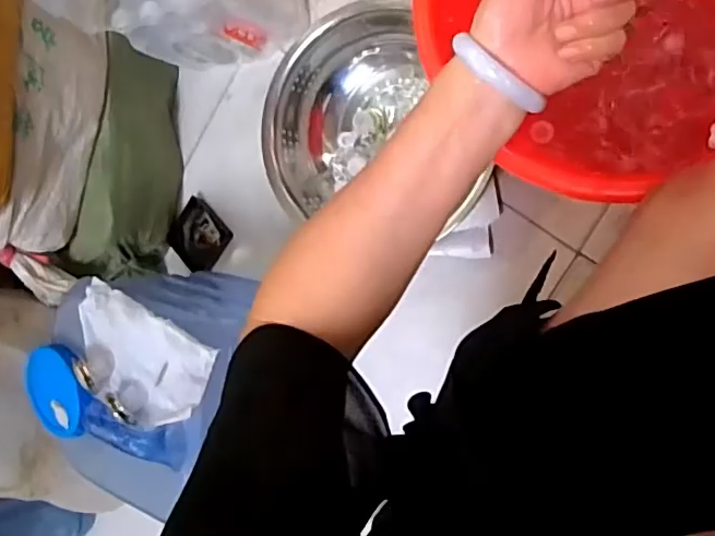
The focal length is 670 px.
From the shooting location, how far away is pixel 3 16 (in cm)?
71.3

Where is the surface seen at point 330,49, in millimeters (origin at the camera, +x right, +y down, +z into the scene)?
(-41, -281, 848)

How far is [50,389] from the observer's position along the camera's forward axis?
71.3 centimetres

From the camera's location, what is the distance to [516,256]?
2.720ft

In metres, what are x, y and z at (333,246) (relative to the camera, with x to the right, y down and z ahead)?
(-0.014, -0.012, 0.390)

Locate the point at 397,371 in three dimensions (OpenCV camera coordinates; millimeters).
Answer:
(54, 152, 984)

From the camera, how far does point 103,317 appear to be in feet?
2.353

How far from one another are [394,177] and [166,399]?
416 mm

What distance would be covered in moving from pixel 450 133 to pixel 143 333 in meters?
0.454

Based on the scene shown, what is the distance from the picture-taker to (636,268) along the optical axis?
0.417 m

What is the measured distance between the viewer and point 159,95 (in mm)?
1019

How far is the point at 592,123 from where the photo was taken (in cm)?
66.7

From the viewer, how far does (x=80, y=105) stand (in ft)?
2.873

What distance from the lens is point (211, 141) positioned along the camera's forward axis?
40.54 inches
